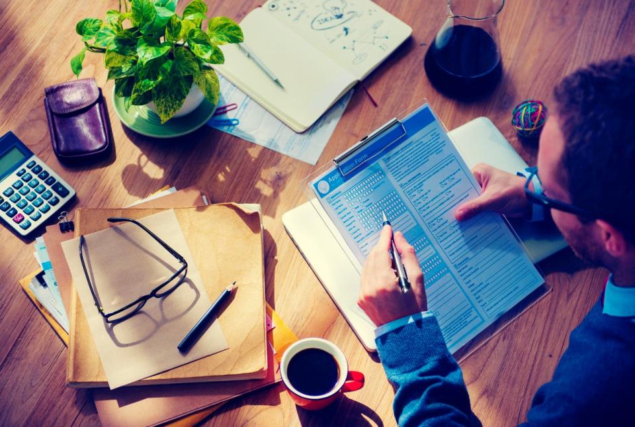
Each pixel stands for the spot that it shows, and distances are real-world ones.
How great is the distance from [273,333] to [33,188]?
541 millimetres

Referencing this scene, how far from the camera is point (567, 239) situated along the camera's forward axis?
76 centimetres

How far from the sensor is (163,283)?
838mm

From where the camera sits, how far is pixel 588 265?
3.02 ft

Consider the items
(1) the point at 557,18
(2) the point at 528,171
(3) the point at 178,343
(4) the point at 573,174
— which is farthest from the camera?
(1) the point at 557,18

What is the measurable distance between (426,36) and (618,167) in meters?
0.62

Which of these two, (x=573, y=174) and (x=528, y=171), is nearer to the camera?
(x=573, y=174)

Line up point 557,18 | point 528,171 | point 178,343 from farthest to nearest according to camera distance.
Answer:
point 557,18
point 528,171
point 178,343

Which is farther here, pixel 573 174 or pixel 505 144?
pixel 505 144

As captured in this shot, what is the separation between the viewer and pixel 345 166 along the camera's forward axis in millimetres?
864

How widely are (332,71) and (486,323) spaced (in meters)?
0.60

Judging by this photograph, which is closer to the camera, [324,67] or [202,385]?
[202,385]

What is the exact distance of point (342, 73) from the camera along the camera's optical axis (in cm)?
105

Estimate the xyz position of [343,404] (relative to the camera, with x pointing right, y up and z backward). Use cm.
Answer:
(5, -33, -83)

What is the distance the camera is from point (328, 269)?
0.89 m

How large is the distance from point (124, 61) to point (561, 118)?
70 cm

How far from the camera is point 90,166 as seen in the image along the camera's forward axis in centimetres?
98

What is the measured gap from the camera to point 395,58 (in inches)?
42.9

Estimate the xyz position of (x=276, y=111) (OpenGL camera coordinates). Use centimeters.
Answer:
(-9, 22, -102)

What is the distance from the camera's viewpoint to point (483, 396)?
85 centimetres

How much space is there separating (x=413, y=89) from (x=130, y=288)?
708 mm

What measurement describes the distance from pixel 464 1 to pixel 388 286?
24.3 inches

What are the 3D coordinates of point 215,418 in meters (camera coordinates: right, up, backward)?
(-0.17, -0.35, -0.82)
